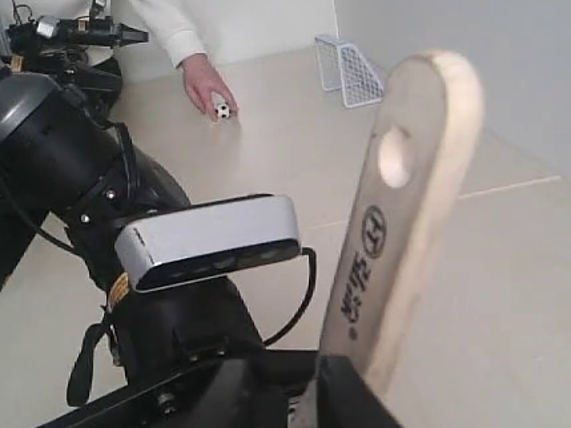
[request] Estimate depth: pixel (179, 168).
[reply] Roughly 114.0 cm.
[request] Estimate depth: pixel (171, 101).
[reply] Roughly 168.4 cm.
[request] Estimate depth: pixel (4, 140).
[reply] Roughly 35.5 cm.
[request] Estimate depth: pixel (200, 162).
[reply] Roughly 114.9 cm.
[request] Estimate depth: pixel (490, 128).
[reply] Roughly 101.9 cm.
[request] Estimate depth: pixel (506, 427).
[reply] Roughly 45.5 cm.
